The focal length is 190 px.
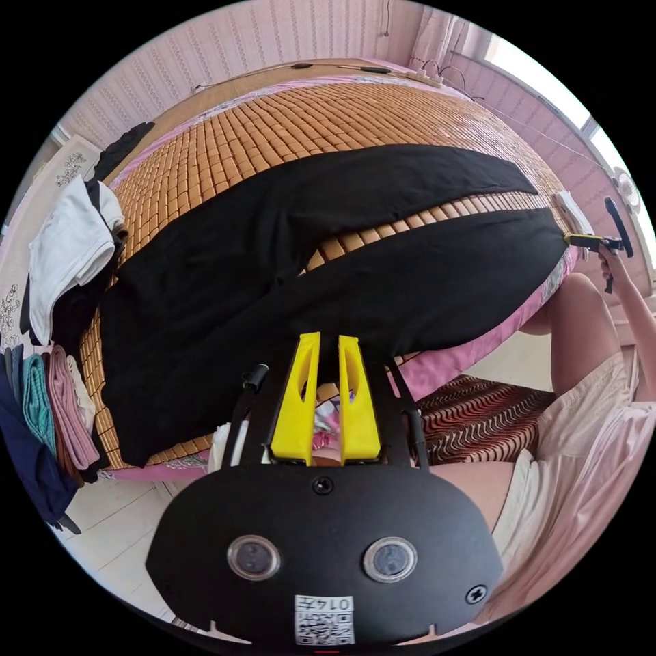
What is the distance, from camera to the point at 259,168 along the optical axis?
0.244 metres

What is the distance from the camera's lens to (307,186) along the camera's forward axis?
0.731 ft

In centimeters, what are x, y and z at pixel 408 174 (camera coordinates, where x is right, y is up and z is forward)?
(12.5, 25.5, 22.7)

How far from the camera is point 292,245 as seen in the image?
0.698 feet

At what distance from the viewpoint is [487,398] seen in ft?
1.197

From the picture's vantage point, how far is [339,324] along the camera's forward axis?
200 millimetres

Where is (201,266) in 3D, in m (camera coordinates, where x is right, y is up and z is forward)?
(-0.166, 0.089, 0.207)

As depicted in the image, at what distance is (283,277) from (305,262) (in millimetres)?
31

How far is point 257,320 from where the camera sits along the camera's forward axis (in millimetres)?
193

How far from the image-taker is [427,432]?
345mm

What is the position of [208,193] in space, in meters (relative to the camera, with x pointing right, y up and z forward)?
(-0.209, 0.243, 0.237)

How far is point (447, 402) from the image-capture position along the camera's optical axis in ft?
1.402

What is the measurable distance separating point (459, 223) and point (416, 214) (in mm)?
65

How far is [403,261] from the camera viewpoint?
202 millimetres

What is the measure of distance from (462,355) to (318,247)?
0.231 meters

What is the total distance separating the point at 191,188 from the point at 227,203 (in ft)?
0.455

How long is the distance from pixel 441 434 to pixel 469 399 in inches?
6.56

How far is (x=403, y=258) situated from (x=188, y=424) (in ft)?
1.088
